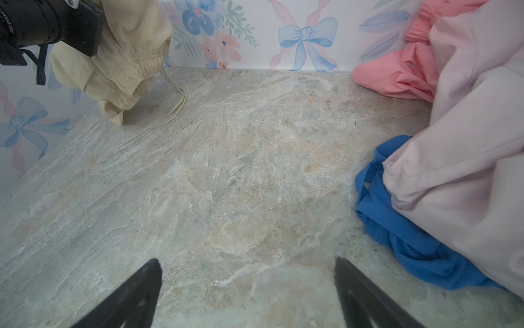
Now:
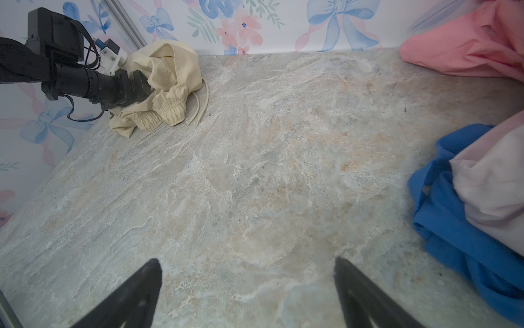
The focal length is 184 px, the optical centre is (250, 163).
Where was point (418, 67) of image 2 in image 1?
[365, 89]
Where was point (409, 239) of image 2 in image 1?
[354, 225]
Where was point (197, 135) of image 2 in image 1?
[179, 141]
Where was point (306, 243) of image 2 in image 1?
[275, 233]
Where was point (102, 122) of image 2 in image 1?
[80, 127]
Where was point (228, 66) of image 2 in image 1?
[209, 79]
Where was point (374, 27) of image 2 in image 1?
[333, 54]
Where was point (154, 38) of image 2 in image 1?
hidden
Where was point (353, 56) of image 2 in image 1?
[316, 76]
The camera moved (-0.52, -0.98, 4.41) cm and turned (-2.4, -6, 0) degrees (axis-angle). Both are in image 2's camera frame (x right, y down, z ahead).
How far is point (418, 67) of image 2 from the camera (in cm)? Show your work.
In image 1: (365, 89)
Lens distortion: small, but non-square pixels can throw off triangulation
Depth ≈ 34.9 cm
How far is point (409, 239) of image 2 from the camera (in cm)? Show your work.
In image 1: (354, 225)
Lens distortion: small
Corrected for the turn = (354, 225) rotated by (2.4, 6, 0) degrees = (379, 220)
Parallax in x = 379 − 409 = -30 px
Pixels from centre = 379 − 250 = 129 px
Depth = (focal length × move right − pixels from centre × move ahead) / parallax = (184 × (-0.52) − 129 × 4.41) / (-30) = (-95.68 − 568.89) / (-30) = -664.57 / (-30) = 22.2 cm
